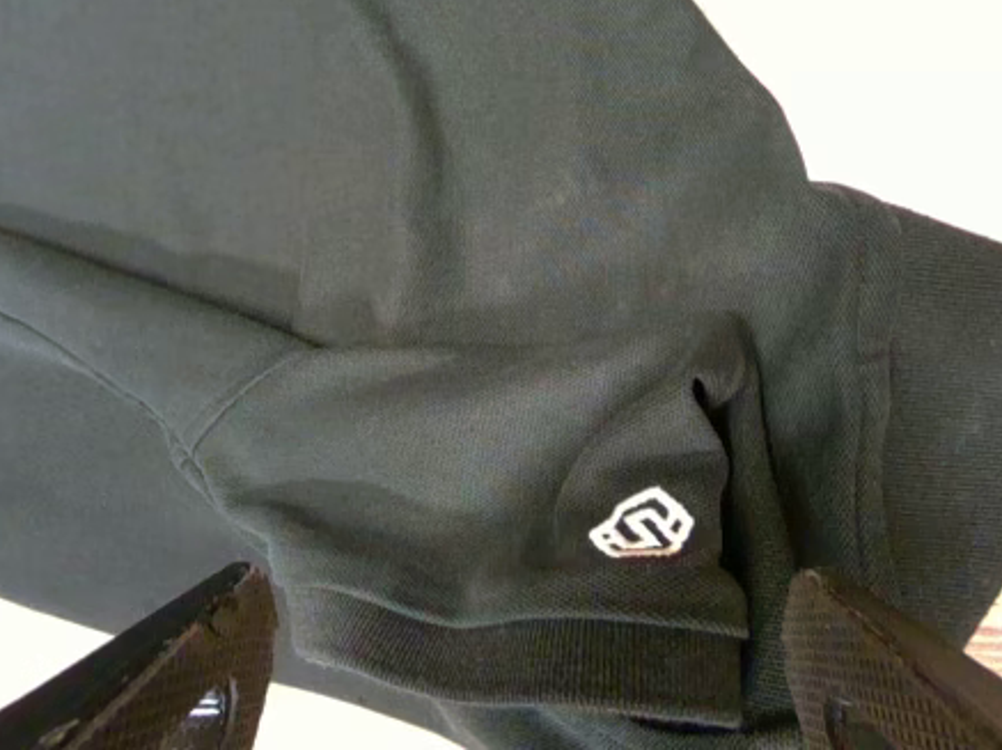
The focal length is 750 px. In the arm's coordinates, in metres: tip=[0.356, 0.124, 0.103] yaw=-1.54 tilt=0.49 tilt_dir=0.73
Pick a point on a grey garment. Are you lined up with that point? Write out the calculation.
Grey garment: pixel (404, 150)
Going straight down, the gripper lands at: (648, 461)
Gap right in the picture ≈ -0.077 m
Gap up in the picture ≈ 0.081 m
Picture right, in the arm's axes = (cos(yaw), sin(yaw)) = (cos(-1.54), sin(-1.54)) = (0.031, -1.000)
Picture up, in the arm's axes = (-sin(yaw), cos(yaw)) = (1.000, 0.031)
Move = gap right × picture right + gap up × picture up = -0.077 × (0.031, -1.000) + 0.081 × (1.000, 0.031) = (0.079, 0.080) m
Target = tip + move = (0.356, 0.124) + (0.079, 0.080) = (0.435, 0.204) m
Length of the move = √(0.079² + 0.080²) = 0.112 m
Lined up (within 0.02 m)? 0.112 ≥ 0.02, so no
